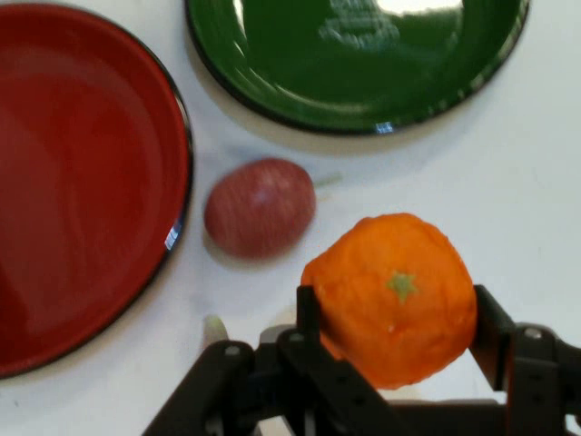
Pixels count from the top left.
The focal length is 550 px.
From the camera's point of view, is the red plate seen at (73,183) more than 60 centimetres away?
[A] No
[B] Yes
[A]
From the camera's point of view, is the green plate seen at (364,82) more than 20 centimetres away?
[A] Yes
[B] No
[A]
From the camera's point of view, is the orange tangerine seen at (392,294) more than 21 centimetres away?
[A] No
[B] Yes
[A]
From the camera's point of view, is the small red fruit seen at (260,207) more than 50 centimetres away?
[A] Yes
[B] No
[B]
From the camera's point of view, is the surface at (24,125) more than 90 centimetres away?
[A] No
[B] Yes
[A]
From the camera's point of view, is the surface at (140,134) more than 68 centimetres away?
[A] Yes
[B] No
[B]
